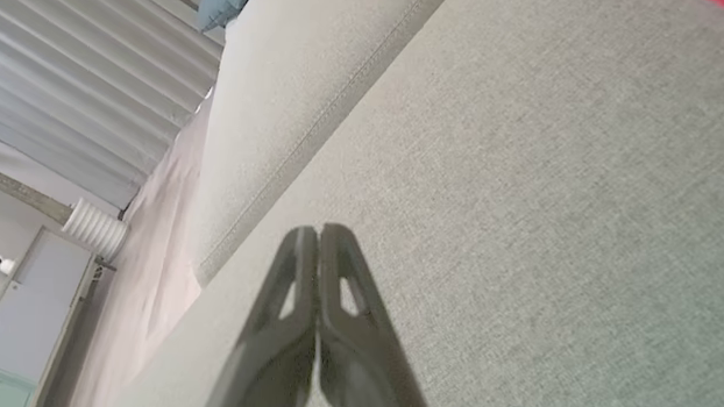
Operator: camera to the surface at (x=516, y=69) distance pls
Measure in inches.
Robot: 11.7 in
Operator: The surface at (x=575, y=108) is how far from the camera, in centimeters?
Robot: 24.7 cm
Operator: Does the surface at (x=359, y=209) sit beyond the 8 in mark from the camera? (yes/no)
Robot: yes
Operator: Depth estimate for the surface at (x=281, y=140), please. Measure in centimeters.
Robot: 70.3 cm
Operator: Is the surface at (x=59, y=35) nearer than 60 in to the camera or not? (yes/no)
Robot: no
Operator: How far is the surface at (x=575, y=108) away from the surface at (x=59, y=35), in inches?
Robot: 160.9 in
